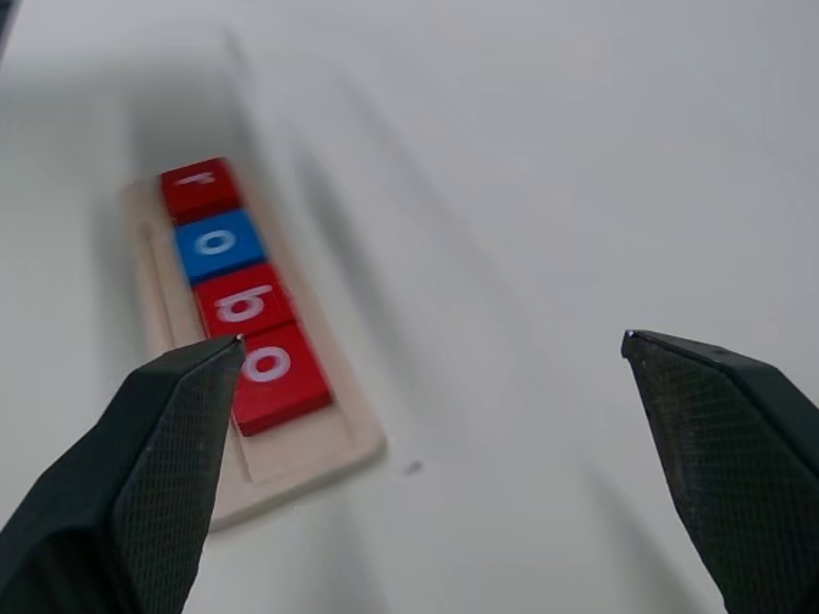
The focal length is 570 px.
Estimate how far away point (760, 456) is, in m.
0.067
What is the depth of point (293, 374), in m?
0.189
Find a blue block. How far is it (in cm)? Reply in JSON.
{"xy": [219, 245], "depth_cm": 22.7}
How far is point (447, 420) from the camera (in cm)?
18.5
